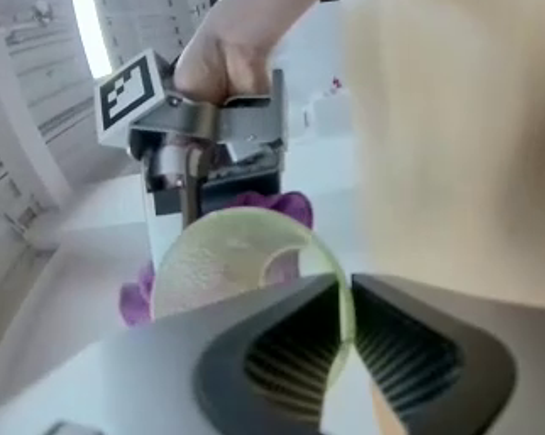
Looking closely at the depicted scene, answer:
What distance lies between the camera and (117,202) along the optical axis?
1.484 metres

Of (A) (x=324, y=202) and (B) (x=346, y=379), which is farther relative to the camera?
(A) (x=324, y=202)

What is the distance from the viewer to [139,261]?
1.456m

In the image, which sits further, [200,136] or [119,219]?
[119,219]

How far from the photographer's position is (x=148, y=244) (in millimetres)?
1402

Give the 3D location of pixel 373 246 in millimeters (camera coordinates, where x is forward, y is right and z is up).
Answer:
(689, 276, -89)

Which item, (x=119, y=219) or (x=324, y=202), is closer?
(x=324, y=202)

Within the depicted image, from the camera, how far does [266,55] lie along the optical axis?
0.183 metres

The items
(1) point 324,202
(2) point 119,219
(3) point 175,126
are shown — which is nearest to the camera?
(3) point 175,126

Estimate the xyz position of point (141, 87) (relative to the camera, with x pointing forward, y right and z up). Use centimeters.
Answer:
(17.4, -10.5, 9.3)

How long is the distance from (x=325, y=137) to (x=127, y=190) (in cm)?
127.5

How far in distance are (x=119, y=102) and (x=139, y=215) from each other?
128.1 centimetres

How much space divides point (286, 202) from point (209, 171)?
6.7 cm

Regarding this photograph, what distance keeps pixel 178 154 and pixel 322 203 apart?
1.007 m

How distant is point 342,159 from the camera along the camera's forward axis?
1.232 m

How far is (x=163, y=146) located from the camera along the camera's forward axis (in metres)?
0.181

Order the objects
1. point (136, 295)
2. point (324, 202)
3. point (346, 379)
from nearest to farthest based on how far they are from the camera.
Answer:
1. point (136, 295)
2. point (346, 379)
3. point (324, 202)

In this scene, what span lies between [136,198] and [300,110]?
3.732 ft

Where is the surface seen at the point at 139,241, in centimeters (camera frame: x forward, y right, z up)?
(139.0, -71.6, -14.8)

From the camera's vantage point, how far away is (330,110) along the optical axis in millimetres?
1455

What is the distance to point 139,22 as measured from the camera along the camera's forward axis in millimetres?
2491

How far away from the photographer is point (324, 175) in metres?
1.185

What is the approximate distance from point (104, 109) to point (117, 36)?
3.338 meters
